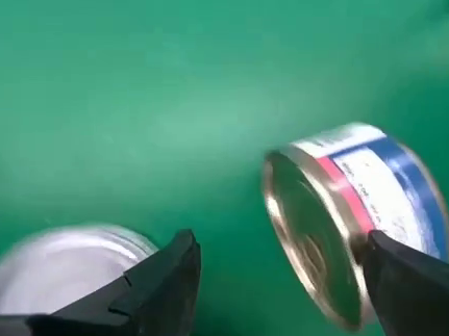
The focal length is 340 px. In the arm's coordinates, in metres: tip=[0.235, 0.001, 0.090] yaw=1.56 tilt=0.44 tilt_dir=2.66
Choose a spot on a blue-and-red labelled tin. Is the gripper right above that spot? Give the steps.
Blue-and-red labelled tin: pixel (355, 234)
Spot straight below the gripper: (235, 230)
Gap right in the image ≈ 0.023 m
Gap up in the image ≈ 0.004 m
Image right, in the arm's axes = (cos(yaw), sin(yaw)) = (cos(1.56), sin(1.56)) = (0.011, 1.000)
Image up, in the arm's axes = (-sin(yaw), cos(yaw)) = (-1.000, 0.011)
Move = gap right * image right + gap up * image up = 0.023 * (0.011, 1.000) + 0.004 * (-1.000, 0.011) = (-0.004, 0.023) m
Goal = tip + move = (0.235, 0.001) + (-0.004, 0.023) = (0.231, 0.024) m
Length of the move = sqrt((-0.004)^2 + 0.023^2) = 0.023 m
Lined up (within 0.02 m)? 0.023 >= 0.02, so no
